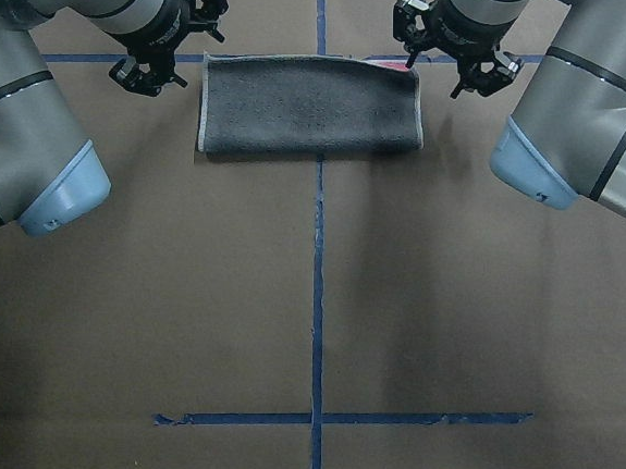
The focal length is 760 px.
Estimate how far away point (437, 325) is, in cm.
79.0
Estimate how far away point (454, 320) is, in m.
0.790
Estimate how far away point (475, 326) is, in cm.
78.8
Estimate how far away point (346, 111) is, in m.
0.866
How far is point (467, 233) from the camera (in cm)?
82.4
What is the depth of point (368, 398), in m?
0.763
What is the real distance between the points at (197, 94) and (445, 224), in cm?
31.9
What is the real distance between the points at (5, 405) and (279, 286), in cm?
29.4
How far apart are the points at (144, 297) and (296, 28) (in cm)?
35.4
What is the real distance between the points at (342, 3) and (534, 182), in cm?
42.4
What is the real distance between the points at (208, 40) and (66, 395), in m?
0.417
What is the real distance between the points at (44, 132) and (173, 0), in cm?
17.9
